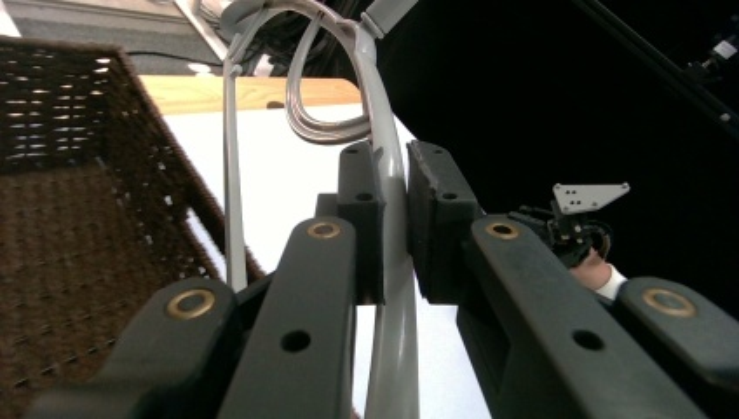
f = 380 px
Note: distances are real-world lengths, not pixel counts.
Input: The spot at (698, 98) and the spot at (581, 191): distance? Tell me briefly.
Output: About 89.1 cm, straight-line.
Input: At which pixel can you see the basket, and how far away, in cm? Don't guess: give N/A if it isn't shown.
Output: (68, 217), 31.1 cm
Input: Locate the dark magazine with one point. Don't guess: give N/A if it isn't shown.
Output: N/A
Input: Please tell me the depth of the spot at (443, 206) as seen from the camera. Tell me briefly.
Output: 8.3 cm.
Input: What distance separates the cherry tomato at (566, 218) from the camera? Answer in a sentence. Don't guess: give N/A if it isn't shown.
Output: N/A
